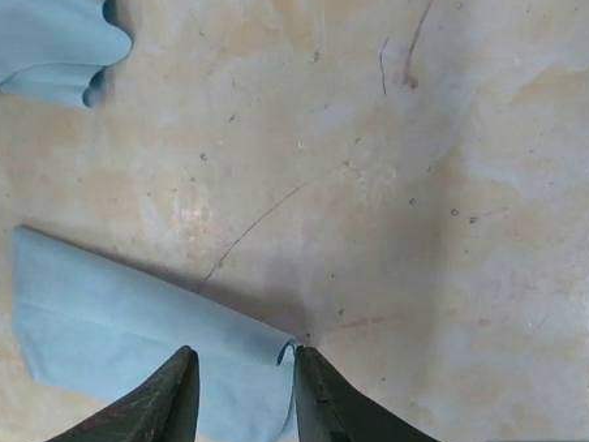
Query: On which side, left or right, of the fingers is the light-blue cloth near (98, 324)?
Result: Left
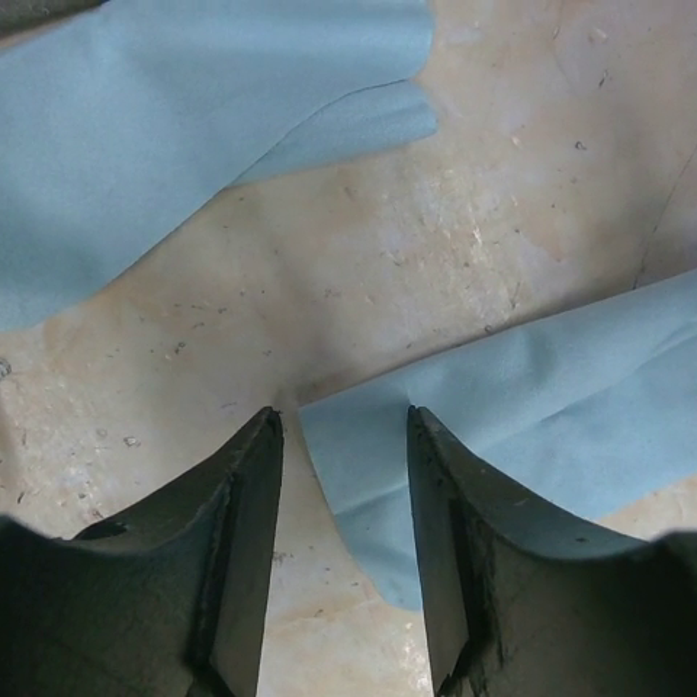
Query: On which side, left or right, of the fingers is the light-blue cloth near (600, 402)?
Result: Right
